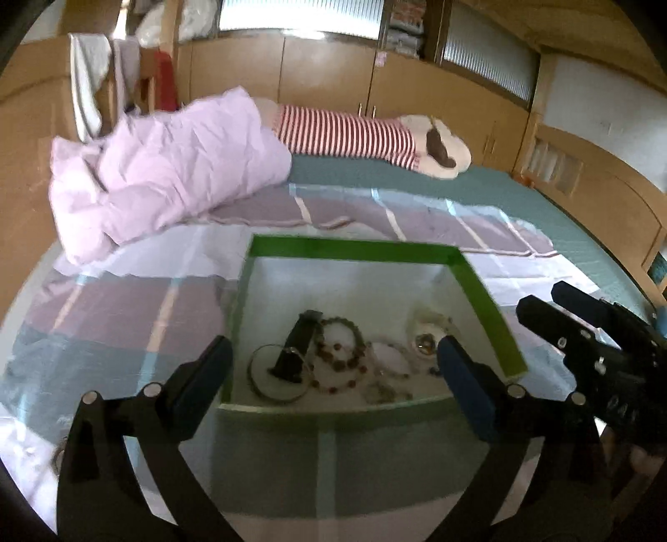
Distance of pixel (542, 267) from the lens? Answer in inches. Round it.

18 inches

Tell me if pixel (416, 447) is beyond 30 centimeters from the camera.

nope

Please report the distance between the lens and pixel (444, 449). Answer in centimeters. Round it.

18 centimeters

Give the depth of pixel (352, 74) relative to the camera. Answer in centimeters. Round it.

85 centimeters

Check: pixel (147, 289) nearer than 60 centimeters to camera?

yep

